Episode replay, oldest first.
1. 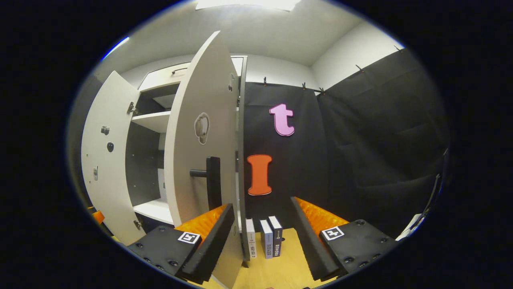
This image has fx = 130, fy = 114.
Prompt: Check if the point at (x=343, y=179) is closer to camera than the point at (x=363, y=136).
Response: no

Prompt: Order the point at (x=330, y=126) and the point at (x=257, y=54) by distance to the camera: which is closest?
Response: the point at (x=330, y=126)

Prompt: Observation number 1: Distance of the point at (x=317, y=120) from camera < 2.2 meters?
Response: yes

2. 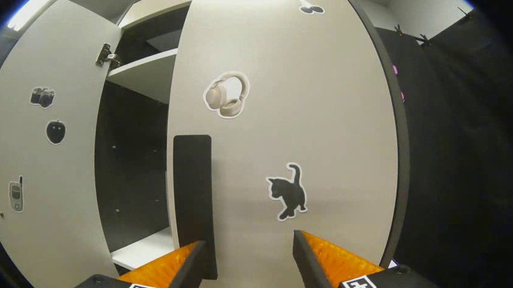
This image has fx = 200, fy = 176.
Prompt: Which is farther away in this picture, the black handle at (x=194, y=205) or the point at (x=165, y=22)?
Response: the point at (x=165, y=22)

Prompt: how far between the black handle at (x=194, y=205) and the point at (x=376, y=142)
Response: ~0.192 meters

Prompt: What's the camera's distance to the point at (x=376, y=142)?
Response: ~0.182 meters

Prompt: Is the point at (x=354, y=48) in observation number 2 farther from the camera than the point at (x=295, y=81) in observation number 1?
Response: no

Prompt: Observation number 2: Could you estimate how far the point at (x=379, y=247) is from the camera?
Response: ~0.163 meters

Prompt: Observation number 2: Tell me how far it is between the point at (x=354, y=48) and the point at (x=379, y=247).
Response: ~0.276 meters

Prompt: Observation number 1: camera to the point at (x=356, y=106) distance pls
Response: ~0.704 meters

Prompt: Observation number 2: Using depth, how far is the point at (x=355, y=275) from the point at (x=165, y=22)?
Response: ~0.585 meters

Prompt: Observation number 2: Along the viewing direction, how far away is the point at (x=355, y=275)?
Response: ~0.070 meters

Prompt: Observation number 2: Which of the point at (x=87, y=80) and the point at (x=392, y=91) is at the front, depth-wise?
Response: the point at (x=392, y=91)

